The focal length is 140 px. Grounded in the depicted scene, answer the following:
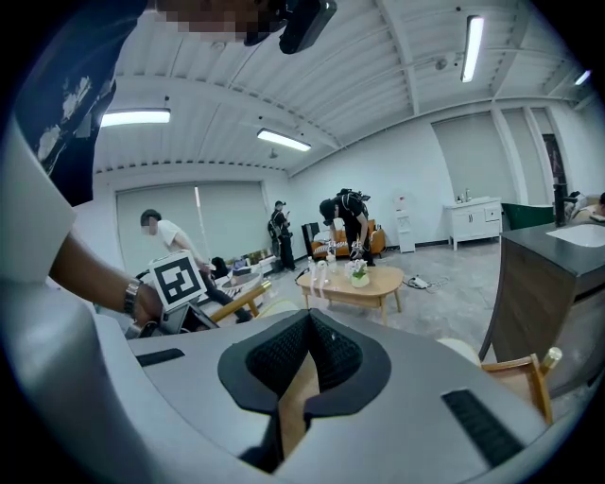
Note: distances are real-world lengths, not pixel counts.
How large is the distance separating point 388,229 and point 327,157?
235.6 cm

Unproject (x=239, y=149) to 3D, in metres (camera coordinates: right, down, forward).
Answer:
(-1.463, -1.878, 2.477)

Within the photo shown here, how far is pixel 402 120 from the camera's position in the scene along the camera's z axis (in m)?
2.038

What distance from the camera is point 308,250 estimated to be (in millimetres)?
3982

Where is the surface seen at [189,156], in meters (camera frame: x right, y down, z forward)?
(-2.332, -1.628, 2.022)

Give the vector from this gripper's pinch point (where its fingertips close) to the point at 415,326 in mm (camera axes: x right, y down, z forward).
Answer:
(848, 637, 786)

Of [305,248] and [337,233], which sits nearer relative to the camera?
[337,233]

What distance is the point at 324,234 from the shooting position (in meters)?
3.772

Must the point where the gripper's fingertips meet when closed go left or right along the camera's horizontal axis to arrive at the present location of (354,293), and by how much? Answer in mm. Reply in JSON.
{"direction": "right", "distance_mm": 301}

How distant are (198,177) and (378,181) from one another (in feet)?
12.613

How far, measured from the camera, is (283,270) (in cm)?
357.4

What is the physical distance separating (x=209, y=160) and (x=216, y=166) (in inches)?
9.57

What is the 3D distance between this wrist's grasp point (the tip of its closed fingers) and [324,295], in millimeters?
1083

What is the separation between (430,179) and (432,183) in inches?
3.93

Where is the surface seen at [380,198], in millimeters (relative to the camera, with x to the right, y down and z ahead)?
(1530, -941, 2890)

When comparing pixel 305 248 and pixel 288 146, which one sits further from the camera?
pixel 305 248

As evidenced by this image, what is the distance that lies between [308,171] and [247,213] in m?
2.054

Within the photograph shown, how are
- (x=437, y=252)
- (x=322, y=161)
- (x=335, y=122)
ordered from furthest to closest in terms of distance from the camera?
(x=322, y=161) > (x=335, y=122) > (x=437, y=252)

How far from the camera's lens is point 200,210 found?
2648 mm

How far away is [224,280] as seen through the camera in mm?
2546

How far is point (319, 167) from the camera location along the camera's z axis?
3.621 meters

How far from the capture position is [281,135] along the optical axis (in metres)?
1.934

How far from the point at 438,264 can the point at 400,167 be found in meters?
2.016

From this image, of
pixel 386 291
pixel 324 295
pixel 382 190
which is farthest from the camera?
pixel 382 190

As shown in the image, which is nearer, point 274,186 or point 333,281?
point 333,281

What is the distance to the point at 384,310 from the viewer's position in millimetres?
852

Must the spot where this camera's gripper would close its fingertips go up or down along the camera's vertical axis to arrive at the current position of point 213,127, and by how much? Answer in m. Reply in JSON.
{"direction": "up", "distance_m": 1.825}
